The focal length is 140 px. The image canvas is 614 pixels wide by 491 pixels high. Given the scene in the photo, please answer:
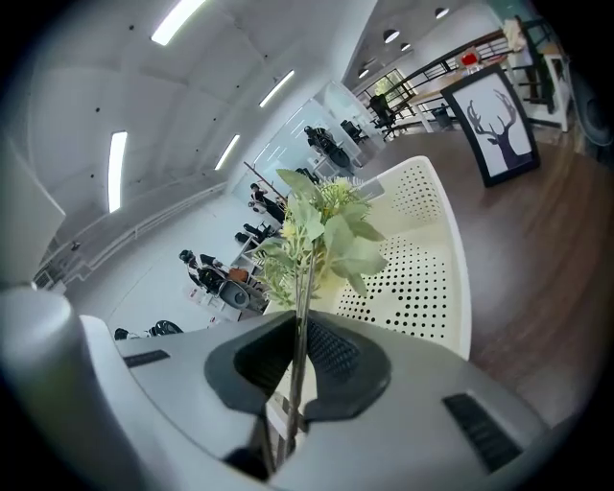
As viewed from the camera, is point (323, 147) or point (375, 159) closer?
point (375, 159)

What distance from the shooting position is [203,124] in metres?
2.62

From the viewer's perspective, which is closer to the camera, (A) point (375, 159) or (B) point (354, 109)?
(A) point (375, 159)

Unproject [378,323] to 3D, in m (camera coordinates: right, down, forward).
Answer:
(0.126, 0.141, 0.212)

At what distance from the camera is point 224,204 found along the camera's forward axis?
4699 mm

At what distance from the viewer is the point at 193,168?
11.859ft

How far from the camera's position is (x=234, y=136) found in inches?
125.01

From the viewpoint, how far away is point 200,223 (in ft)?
12.10

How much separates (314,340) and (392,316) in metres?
0.19

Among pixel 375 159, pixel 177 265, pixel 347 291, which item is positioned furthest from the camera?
pixel 177 265

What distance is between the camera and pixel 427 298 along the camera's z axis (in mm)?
177

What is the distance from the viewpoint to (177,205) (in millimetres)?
3081

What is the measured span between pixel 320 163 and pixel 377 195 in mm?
4104

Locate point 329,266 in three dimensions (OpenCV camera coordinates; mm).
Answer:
(22, 22, 126)

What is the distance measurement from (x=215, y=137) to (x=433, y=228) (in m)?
5.25

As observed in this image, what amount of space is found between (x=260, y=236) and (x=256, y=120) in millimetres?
3808

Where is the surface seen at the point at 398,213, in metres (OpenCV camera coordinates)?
(0.187, -0.055, 0.258)

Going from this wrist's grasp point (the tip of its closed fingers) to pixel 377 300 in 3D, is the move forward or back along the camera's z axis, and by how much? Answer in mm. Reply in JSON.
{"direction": "forward", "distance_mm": 133}

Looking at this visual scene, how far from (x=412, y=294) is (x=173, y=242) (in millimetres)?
4298

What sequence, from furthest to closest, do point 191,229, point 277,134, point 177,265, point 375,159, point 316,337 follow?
point 277,134 > point 191,229 > point 177,265 > point 375,159 > point 316,337

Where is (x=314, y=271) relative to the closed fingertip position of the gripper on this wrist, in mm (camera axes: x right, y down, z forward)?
(15, -25, 21)

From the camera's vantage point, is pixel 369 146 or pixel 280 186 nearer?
pixel 369 146

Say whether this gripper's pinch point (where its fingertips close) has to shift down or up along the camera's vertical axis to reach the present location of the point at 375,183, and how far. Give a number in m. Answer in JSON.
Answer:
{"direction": "up", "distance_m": 0.158}

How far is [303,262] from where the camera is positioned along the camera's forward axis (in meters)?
0.13

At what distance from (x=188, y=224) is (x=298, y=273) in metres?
4.59

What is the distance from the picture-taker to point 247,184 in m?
4.87

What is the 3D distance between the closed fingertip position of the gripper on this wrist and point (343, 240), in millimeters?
69
